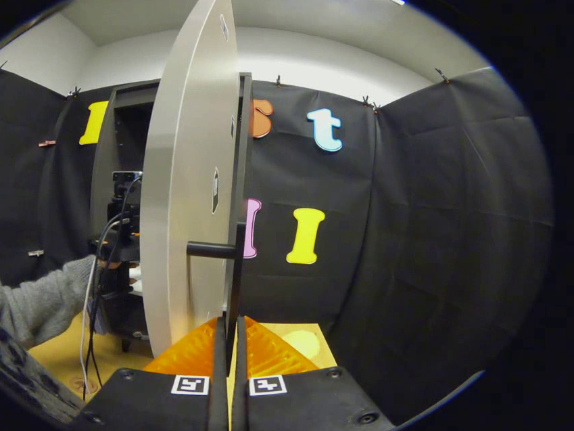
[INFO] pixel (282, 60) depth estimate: 98.6 cm.
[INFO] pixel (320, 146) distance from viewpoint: 101.6 cm.
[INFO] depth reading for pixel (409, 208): 96.2 cm.
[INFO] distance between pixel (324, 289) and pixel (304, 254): 27.8 cm.
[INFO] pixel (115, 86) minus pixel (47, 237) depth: 10.3 cm.
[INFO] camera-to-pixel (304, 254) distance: 105.1 cm.
